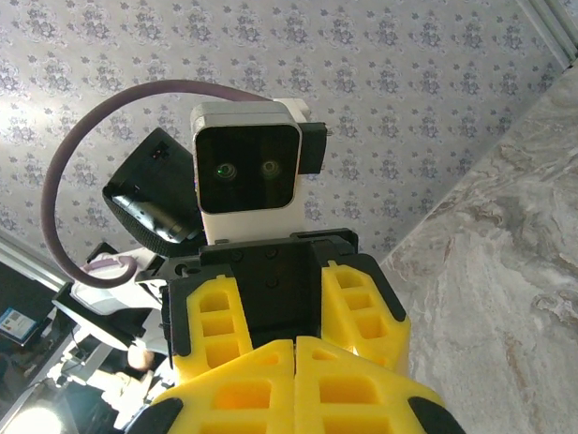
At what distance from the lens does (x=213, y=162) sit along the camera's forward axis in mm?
138

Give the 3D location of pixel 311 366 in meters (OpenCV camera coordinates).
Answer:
(0.005, 0.031, 0.075)

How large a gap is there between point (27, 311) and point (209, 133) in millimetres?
923

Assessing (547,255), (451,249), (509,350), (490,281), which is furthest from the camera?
(451,249)

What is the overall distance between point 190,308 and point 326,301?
4.9 cm

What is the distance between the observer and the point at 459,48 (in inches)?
27.48

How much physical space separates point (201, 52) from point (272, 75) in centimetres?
13.1

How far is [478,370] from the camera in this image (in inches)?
17.53

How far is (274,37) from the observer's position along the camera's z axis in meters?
0.656

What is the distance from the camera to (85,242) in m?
0.739

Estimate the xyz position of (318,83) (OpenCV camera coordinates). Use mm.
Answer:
(57, -252, 691)

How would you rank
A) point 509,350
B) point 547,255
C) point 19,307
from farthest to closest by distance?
point 19,307 → point 547,255 → point 509,350

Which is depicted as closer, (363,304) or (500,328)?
(363,304)

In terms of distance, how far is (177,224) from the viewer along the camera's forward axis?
0.752 ft

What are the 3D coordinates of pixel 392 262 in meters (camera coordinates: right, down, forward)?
(0.204, 0.091, 0.722)

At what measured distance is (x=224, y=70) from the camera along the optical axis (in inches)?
26.22

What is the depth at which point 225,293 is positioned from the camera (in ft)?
0.423

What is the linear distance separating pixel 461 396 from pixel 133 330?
1.281ft

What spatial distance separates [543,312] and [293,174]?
429mm

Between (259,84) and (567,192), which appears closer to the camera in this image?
(567,192)

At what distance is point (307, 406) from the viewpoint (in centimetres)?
6.1

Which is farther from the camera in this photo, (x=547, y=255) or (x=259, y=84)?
(x=259, y=84)

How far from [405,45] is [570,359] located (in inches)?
22.42
